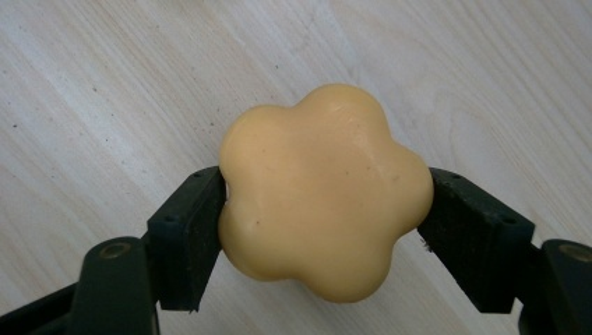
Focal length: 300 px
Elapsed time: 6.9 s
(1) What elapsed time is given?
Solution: The elapsed time is 6.9 seconds.
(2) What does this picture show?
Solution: A robot gripper's dark jaws are on either side of a smooth, yellowish-orange, flower-shaped object above a pale wood-grain surface.
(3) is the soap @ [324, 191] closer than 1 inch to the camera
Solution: nope
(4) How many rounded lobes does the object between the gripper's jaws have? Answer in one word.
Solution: Five
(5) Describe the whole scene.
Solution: A yellowish-orange object with rounded lobes like a flower sits between two black gripper jaws. Beneath it is a pale surface with a wood grain running diagonally, dotted with a few tiny dark specks.
